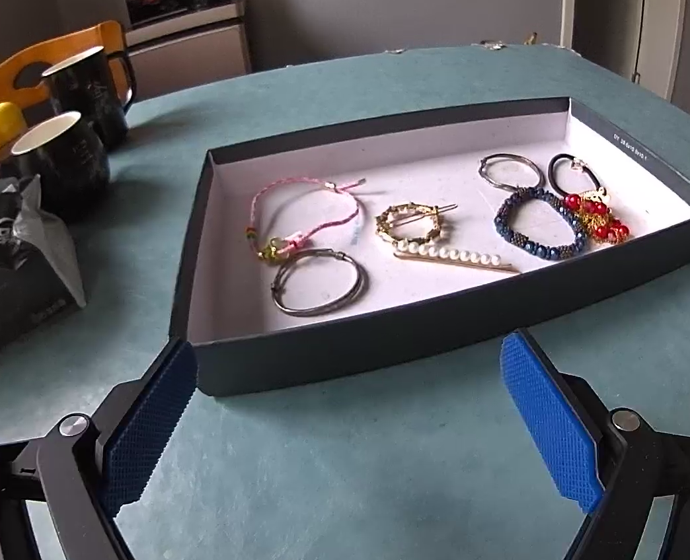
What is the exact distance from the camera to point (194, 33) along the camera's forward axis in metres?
0.879

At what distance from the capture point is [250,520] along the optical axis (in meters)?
0.133

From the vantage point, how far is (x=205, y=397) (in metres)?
0.174

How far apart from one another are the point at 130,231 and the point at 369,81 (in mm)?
328

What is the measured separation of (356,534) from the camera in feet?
0.417

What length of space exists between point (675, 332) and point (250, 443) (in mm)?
213

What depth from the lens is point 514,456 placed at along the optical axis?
140 mm

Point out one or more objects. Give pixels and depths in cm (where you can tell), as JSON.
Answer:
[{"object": "blue beaded bracelet", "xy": [539, 225]}, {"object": "pink cord bracelet", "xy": [305, 215]}, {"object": "black hair tie", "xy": [572, 174]}, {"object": "pearl hair clip", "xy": [457, 256], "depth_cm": 21.1}, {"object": "gold ring brooch", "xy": [414, 222]}, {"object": "teal desk", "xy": [351, 519], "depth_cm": 13.1}]

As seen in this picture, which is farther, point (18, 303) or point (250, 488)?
point (18, 303)

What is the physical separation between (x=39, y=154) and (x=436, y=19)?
146.0 centimetres

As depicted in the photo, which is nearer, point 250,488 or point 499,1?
point 250,488

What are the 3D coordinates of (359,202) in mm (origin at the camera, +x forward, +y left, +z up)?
(263, -9, 51)

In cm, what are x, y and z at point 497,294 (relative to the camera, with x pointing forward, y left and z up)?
(15.4, -6.0, -0.7)

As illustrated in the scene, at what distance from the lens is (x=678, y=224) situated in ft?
0.512

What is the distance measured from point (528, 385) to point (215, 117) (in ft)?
1.410

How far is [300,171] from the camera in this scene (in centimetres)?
28.4

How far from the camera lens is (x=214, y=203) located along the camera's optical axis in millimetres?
252

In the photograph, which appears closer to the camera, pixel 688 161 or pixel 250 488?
pixel 250 488
